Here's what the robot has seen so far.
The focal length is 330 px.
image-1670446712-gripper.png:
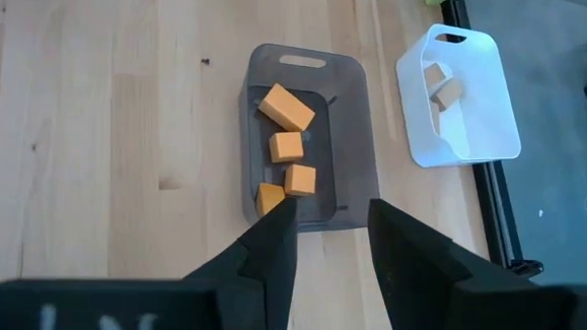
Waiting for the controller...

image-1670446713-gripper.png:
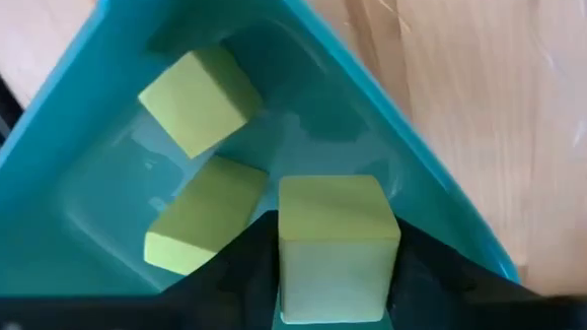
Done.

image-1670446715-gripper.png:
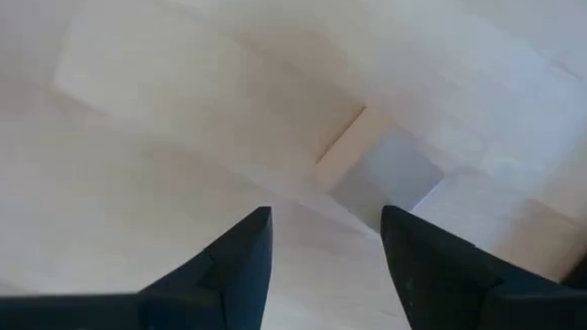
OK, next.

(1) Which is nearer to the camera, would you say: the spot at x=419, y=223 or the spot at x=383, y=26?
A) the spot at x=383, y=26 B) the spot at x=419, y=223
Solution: B) the spot at x=419, y=223
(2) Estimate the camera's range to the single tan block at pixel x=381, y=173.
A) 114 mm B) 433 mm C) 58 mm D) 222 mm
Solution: A) 114 mm
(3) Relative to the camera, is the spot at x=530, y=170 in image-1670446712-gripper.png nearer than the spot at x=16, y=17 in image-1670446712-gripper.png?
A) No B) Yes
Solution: A) No
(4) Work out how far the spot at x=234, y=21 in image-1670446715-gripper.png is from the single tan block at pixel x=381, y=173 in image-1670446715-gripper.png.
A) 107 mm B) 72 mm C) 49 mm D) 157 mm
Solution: B) 72 mm
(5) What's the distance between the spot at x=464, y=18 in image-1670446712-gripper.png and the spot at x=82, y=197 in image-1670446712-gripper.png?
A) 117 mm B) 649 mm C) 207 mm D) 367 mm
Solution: B) 649 mm
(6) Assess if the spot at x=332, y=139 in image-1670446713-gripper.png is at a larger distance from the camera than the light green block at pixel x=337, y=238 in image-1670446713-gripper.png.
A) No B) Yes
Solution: B) Yes
